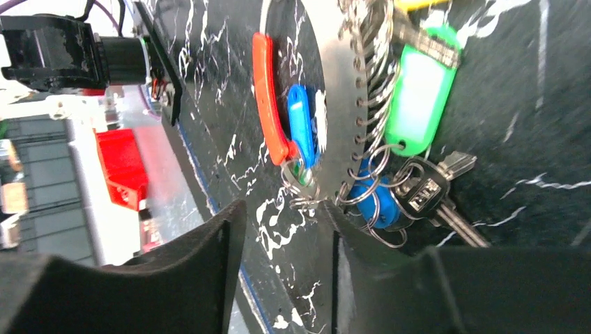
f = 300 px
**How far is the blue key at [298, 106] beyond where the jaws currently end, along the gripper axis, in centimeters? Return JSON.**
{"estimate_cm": 5.7}

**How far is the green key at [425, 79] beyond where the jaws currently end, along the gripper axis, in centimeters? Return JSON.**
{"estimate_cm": 1.5}

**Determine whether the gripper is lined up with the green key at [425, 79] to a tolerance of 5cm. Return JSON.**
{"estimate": false}

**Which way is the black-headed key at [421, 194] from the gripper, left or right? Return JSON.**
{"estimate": "right"}

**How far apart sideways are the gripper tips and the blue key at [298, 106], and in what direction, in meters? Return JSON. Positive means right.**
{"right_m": 0.010}

